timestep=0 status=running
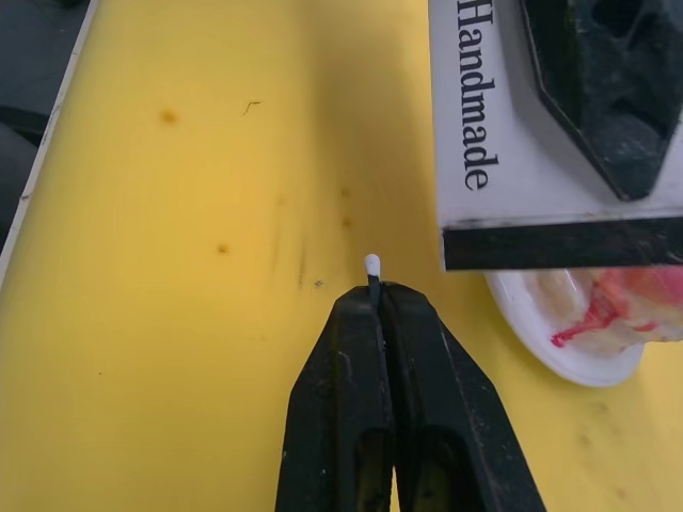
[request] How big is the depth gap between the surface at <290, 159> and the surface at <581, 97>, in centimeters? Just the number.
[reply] 9
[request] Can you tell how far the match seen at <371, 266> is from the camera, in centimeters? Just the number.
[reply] 10
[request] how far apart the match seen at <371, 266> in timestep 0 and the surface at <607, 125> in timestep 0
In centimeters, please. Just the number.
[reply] 6
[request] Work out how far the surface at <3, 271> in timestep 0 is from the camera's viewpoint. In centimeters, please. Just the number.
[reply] 12
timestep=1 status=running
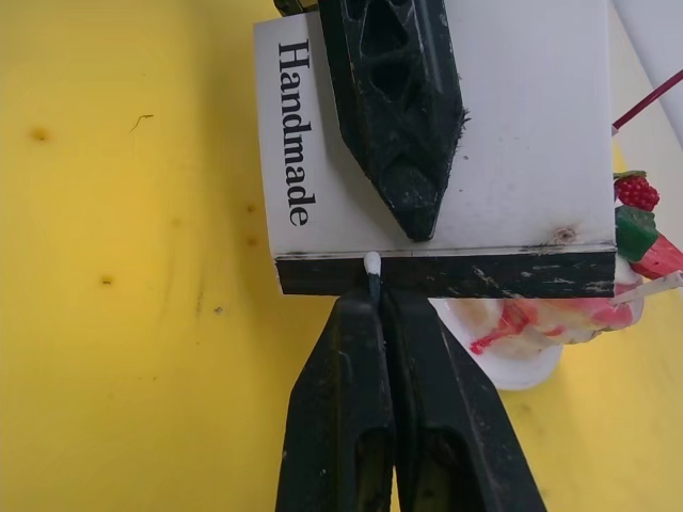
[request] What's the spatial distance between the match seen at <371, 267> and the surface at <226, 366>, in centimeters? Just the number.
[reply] 7
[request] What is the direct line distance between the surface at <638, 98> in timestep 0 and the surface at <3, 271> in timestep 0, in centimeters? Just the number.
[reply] 17
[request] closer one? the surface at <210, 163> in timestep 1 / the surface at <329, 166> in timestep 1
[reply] surface at <329, 166> in timestep 1
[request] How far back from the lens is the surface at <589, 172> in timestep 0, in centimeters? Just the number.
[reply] 9
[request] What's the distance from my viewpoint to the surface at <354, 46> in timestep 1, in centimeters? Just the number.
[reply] 9
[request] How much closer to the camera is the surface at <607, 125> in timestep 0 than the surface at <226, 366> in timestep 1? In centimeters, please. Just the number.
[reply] 6
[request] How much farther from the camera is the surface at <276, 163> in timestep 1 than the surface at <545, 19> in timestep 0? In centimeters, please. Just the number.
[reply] 2
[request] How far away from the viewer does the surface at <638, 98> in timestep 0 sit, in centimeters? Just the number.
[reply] 8
